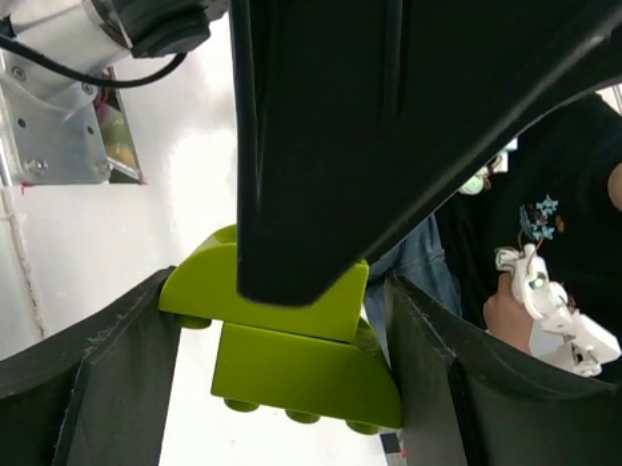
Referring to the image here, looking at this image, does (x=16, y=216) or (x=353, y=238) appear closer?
(x=353, y=238)

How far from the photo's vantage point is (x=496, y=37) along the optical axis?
0.069 meters

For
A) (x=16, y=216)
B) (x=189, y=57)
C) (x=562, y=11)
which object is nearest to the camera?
(x=562, y=11)

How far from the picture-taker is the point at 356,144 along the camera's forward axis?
7.7 centimetres

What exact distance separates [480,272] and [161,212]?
914 mm

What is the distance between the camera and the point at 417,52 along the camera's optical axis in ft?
0.237

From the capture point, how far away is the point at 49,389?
2.74 inches

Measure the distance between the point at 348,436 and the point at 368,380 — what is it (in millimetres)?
609

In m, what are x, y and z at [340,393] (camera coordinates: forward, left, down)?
(0.122, -0.007, 0.037)

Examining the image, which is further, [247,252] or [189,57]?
[189,57]

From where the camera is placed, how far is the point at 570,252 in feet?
3.965

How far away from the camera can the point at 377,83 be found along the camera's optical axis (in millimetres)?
75

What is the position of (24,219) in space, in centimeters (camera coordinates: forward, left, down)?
(32.4, 18.0, -0.9)

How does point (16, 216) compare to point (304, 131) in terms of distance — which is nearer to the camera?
point (304, 131)

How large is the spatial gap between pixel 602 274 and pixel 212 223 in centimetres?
100.5

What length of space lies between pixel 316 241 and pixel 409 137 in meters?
0.021

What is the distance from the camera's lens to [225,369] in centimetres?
12.5

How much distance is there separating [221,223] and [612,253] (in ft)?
3.284

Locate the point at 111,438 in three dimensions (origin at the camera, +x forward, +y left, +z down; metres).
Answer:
(0.088, 0.034, 0.035)

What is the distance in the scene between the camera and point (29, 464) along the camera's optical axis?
0.063 m

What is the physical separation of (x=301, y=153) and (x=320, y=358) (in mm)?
60

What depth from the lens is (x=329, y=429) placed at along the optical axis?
0.639m

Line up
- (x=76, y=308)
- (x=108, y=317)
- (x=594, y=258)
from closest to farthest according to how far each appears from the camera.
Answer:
(x=108, y=317)
(x=76, y=308)
(x=594, y=258)
